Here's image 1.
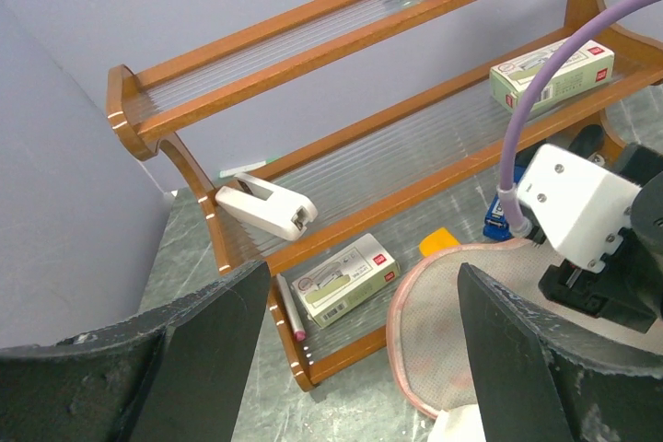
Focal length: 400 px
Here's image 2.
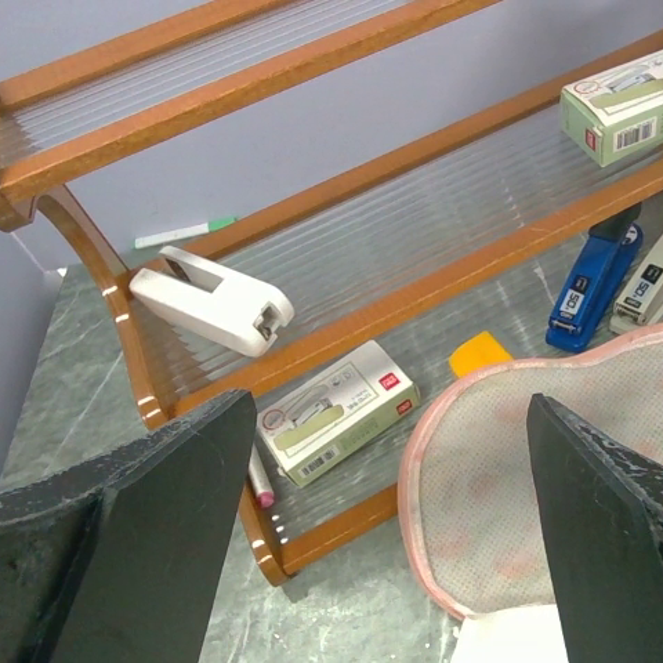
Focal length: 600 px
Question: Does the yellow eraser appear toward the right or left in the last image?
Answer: Right

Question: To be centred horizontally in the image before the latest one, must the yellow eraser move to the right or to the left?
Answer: Left

